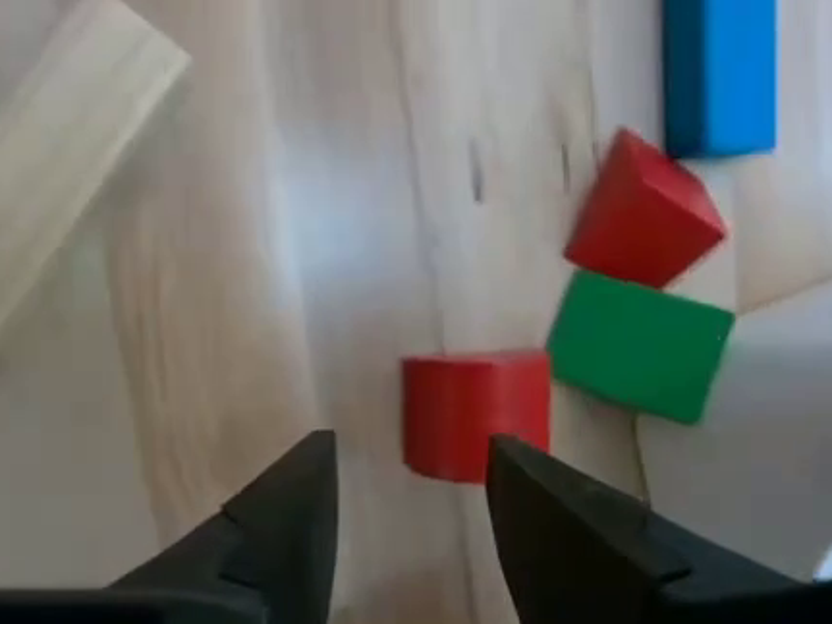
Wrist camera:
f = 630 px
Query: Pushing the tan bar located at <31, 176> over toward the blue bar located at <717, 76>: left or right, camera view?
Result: right
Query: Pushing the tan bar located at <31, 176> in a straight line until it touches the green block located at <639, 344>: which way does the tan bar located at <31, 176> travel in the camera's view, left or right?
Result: right
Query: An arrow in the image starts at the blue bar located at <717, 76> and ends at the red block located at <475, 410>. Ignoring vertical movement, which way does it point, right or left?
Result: left
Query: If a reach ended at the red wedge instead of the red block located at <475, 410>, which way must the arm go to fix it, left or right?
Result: left
